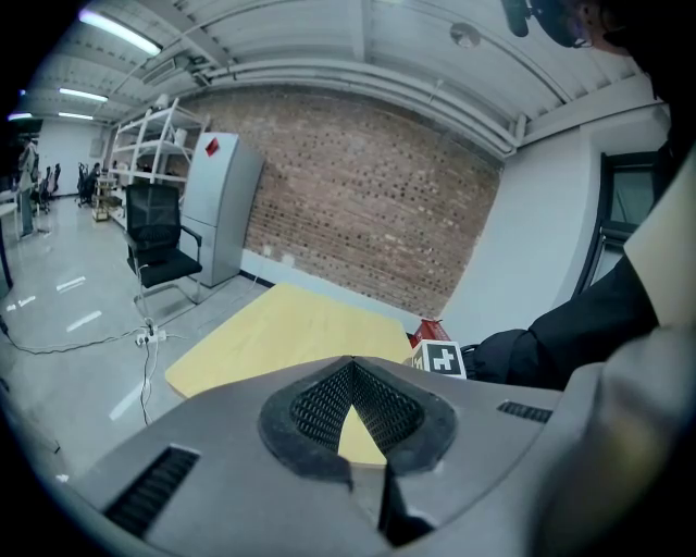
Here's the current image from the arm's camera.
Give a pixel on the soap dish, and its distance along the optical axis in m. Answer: No soap dish in view, so I can't say.
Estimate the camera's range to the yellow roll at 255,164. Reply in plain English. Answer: No yellow roll in view, so I can't say.
Find a brick wall and give the pixel. Answer: 370,195
